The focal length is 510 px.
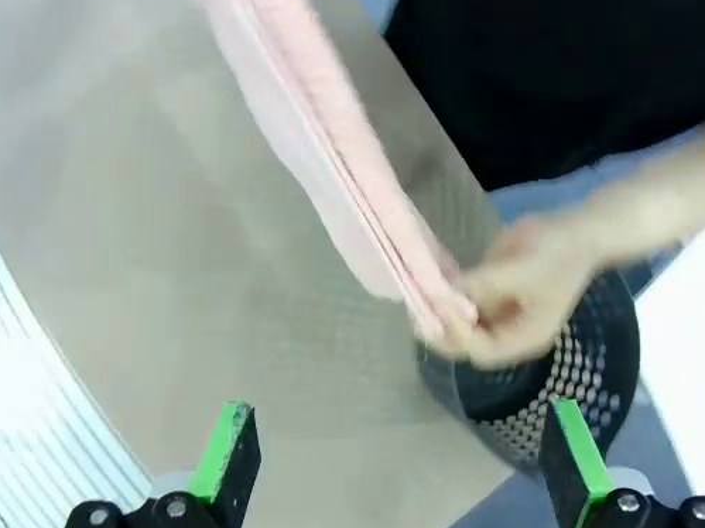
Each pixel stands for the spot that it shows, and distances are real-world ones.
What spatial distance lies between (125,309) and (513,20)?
1.894 feet

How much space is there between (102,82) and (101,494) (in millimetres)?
627

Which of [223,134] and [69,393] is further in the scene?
[69,393]

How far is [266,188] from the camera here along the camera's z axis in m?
0.65

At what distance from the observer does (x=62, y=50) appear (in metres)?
0.60

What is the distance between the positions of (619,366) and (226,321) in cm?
48.9

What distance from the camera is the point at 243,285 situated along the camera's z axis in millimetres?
635

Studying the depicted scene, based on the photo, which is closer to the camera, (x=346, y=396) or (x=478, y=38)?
(x=478, y=38)

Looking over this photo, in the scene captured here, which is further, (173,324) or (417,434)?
(417,434)

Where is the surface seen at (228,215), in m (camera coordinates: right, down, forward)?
(-0.158, -0.062, 0.636)

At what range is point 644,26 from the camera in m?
0.39

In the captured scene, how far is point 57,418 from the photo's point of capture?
0.70 metres

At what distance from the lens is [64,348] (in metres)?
0.58

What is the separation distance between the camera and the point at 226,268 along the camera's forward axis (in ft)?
2.07

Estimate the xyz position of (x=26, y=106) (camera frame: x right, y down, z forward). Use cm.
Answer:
(-45.5, -22.0, 58.7)

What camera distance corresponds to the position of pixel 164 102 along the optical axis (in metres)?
0.63

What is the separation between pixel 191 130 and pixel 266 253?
191 millimetres
